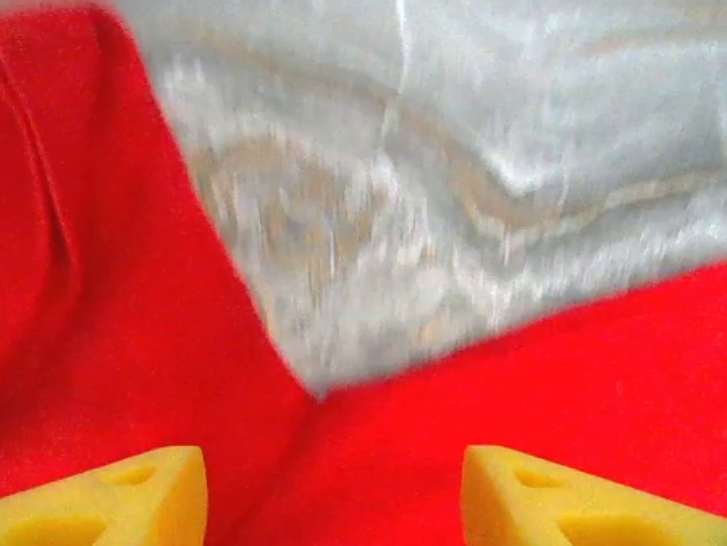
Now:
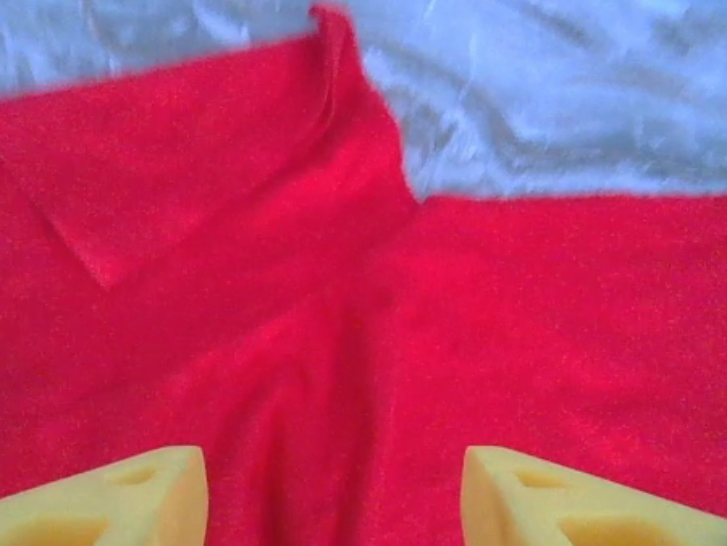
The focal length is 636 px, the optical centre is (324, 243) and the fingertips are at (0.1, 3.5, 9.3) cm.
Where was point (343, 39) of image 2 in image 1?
[89, 60]
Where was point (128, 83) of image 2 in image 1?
out of view
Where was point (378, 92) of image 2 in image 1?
[195, 160]
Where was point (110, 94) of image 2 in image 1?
out of view
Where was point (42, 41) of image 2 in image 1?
out of view
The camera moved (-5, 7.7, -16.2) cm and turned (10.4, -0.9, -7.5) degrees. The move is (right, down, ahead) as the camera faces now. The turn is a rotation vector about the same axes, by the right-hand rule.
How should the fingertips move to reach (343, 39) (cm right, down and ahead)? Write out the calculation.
Same point in image 1: (89, 60)
Lens distortion: small
Corrected for the turn = (89, 60) rotated by (-10.4, 0.9, 7.5) degrees = (126, 154)
Parallax in x = 126 − 343 = -217 px
Pixels from centre = 126 − 324 = -198 px
Depth = (focal length × move right − pixels from centre × move ahead) / parallax = (636 × (-5) − (-198) × (-16.2)) / (-217) = (-3180 − 3207.6) / (-217) = -6387.6 / (-217) = 29.4 cm
Right of the camera = (x − centre x) × depth / focal length = (343 − 324) × 29.4 / 636 = 0.9 cm
Down from the camera = (y − centre y) × depth / focal length = (39 − 243) × 29.4 / 636 = -9.4 cm
Offset = (right, down, depth) − fingertips = (0.9, -9.4, 29.4) − (0.1, 3.5, 9.3) = (0.8, -12.9, 20.1) cm
Would closing now pinch that exact spot? no
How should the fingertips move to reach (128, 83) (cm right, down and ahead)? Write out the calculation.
Same point in image 1: out of view, so can't triangulate
Estimated depth ≈ 26.7 cm
Right of the camera = (x − centre x) × depth / focal length = (128 − 324) × 26.7 / 636 = -8.2 cm
Down from the camera = (y − centre y) × depth / focal length = (83 − 243) × 26.7 / 636 = -6.7 cm
Offset = (right, down, depth) − fingertips = (-8.2, -6.7, 26.7) − (0.1, 3.5, 9.3) = (-8.3, -10.2, 17.4) cm
Would closing now pinch that exact spot? no
